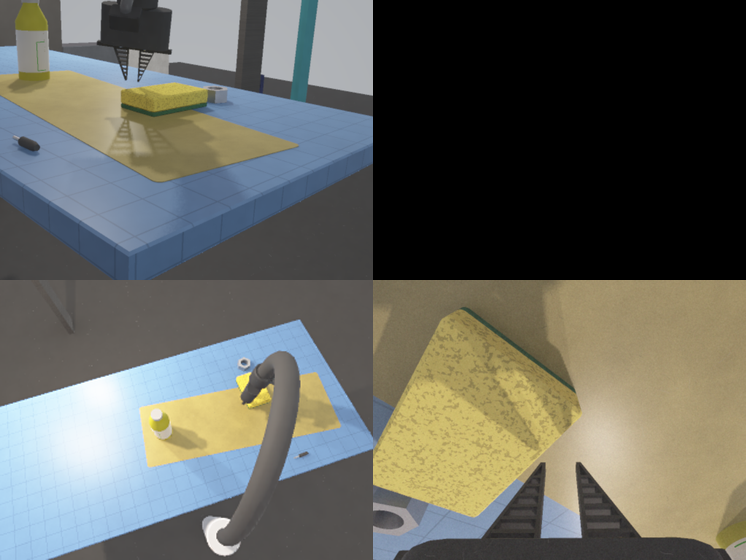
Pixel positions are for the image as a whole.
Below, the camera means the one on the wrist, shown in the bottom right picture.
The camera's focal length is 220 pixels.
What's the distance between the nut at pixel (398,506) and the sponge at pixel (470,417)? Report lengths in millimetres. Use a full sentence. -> A straight line from the nut at pixel (398,506) to the sponge at pixel (470,417) would be 101 mm long.
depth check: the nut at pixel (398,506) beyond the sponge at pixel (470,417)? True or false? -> true
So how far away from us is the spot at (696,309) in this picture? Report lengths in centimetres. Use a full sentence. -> The z-distance from the camera to the spot at (696,309) is 11.1 cm.
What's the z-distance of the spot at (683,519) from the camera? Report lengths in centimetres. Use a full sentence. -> The depth of the spot at (683,519) is 23.0 cm.
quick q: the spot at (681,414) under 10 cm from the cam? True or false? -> false
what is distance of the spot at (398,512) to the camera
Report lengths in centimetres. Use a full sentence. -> The spot at (398,512) sits 15.3 cm from the camera.
